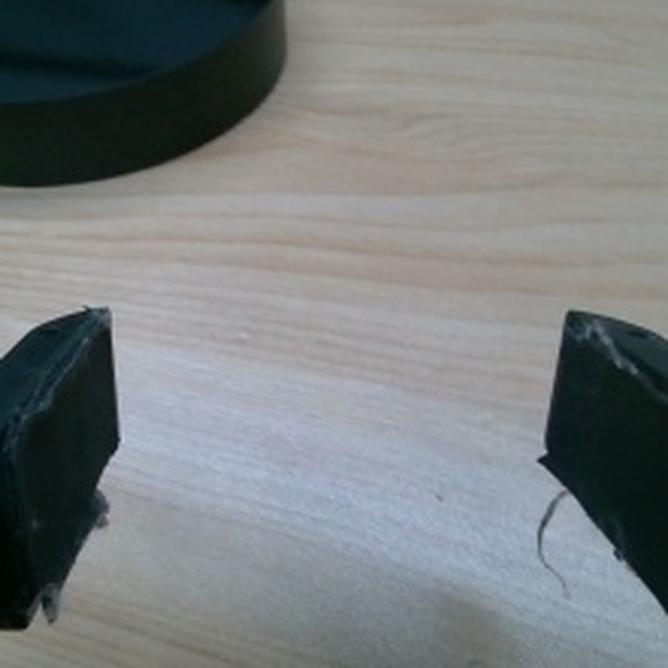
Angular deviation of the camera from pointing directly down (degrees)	38
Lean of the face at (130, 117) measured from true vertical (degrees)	2
